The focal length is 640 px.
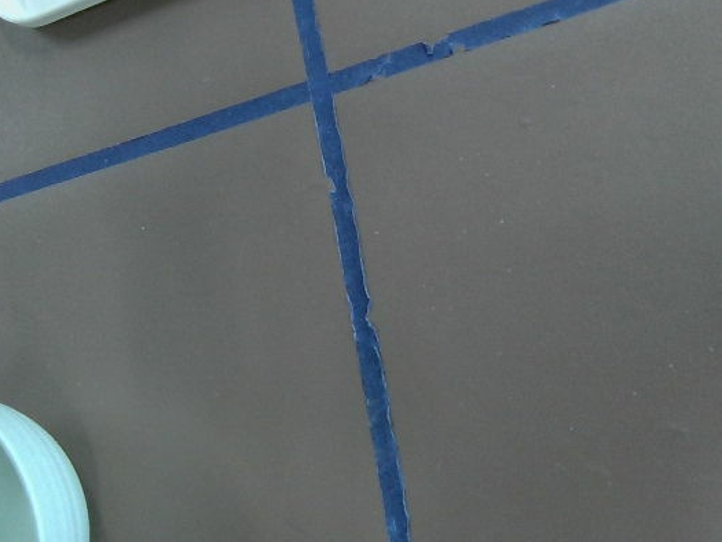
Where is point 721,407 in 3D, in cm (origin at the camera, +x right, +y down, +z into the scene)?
(12.6, 4.8, 22.3)

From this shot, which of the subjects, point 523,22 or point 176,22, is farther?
point 176,22

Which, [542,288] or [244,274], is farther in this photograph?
[244,274]

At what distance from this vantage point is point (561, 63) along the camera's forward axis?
0.823 ft

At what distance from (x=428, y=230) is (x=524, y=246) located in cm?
3.9

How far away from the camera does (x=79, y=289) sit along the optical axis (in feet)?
1.01

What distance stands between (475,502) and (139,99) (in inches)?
9.40

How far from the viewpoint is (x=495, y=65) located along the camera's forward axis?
0.26 m

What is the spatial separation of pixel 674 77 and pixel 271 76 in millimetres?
166

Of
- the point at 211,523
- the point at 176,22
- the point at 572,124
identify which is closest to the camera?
the point at 572,124

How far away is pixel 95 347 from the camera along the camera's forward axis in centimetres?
30.3

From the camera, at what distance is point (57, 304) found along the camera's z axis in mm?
312

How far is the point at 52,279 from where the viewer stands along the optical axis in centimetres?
31.4

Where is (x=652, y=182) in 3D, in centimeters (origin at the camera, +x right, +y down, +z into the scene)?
(10.8, -3.3, 23.7)

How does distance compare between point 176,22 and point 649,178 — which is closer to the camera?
point 649,178

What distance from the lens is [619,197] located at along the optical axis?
240 millimetres

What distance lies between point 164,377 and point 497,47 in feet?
0.67

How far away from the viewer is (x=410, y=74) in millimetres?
269

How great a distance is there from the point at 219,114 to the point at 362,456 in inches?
6.54

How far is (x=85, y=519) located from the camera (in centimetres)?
27.6

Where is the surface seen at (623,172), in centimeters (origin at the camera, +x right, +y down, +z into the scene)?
(9.8, -3.7, 24.0)

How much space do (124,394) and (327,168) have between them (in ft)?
0.47

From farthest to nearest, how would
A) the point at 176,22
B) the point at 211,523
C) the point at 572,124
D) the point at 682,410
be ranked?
the point at 176,22 → the point at 211,523 → the point at 572,124 → the point at 682,410
